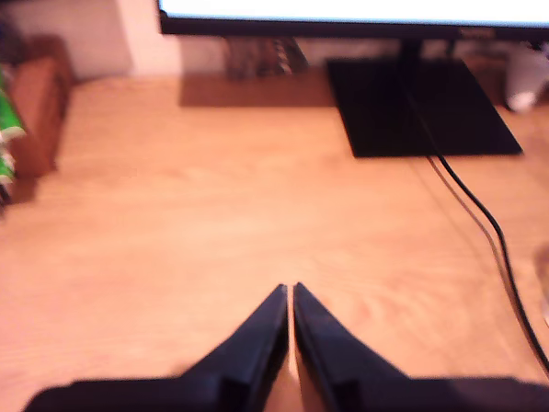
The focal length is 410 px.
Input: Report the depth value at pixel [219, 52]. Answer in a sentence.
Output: The picture puts pixel [219, 52] at a depth of 49.7cm.
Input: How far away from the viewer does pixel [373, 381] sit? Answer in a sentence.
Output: From where the picture was taken, pixel [373, 381] is about 5.8cm away.
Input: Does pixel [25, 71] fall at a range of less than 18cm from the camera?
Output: No.
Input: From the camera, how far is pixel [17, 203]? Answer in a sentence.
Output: In this image, the depth of pixel [17, 203] is roughly 36.0cm.
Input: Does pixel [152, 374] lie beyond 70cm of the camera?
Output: No.
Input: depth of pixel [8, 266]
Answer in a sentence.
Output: Looking through the camera, pixel [8, 266] is about 32.0cm away.
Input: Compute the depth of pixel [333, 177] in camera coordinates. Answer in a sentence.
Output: The depth at pixel [333, 177] is 40.7cm.
